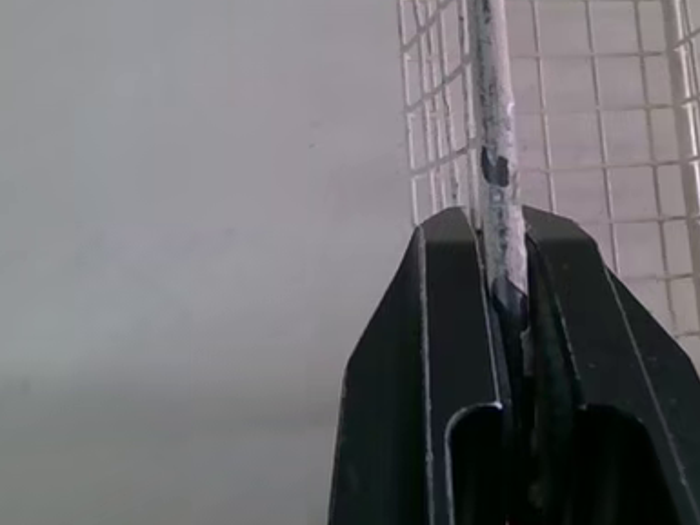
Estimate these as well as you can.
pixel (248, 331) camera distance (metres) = 0.18
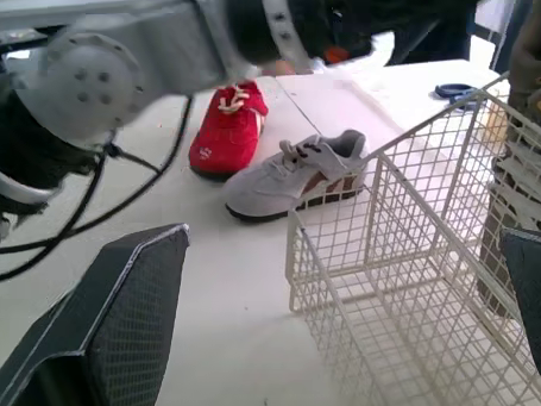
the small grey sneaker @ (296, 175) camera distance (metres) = 0.47
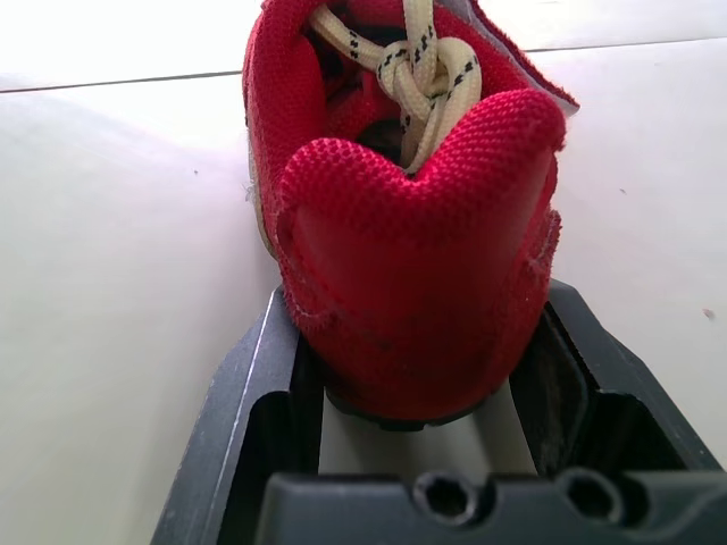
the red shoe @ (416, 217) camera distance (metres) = 0.06
